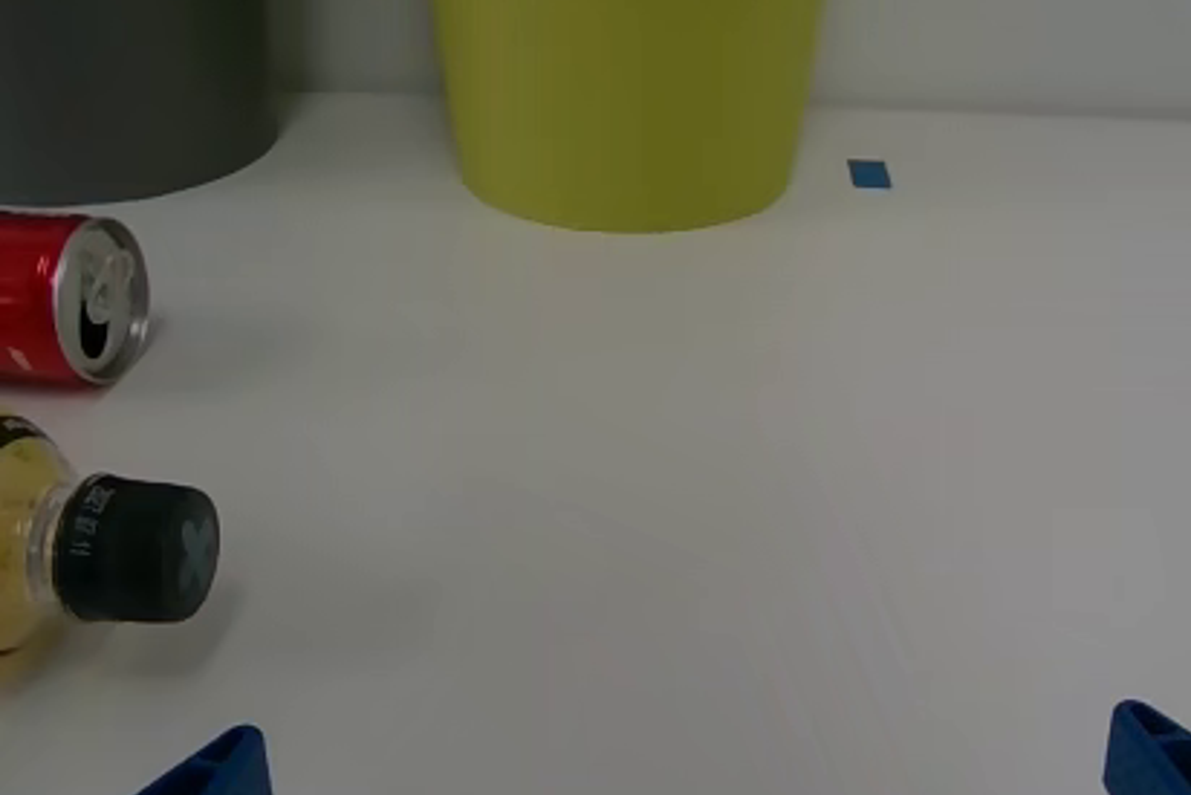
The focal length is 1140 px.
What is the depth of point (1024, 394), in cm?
38.6
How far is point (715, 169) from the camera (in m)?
0.481
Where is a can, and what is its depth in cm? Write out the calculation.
Position in the image: (79, 296)
Opposite edges: (75, 215), (75, 383)
Size in pixels = 383 − 215 = 168 px
True size ≈ 5.1 cm
Distance = focal length × true size ÷ size in pixels = 1140 × 5.1 ÷ 168 = 34.6 cm
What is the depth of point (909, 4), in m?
0.619
